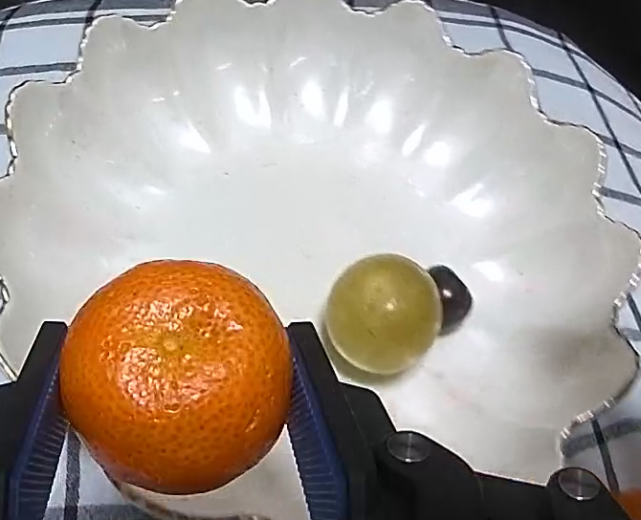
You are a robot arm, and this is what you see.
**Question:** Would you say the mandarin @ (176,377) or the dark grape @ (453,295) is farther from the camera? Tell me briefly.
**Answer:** The dark grape, by depth.

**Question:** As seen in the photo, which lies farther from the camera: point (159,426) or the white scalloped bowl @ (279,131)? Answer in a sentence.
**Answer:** The white scalloped bowl @ (279,131) is farther.

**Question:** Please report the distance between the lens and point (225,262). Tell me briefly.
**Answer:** 10.5 inches or so.

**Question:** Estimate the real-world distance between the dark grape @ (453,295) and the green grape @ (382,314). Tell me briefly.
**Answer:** Looks like 2.0 inches.

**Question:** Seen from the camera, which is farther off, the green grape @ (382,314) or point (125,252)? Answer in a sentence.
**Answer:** The farther one is point (125,252).

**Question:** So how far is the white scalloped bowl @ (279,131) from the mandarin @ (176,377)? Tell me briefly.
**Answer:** Estimated: 9.5 inches.

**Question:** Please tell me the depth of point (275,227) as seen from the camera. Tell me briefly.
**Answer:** 11.2 inches, roughly.

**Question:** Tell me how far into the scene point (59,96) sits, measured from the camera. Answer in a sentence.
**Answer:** I'd estimate 9.3 inches.

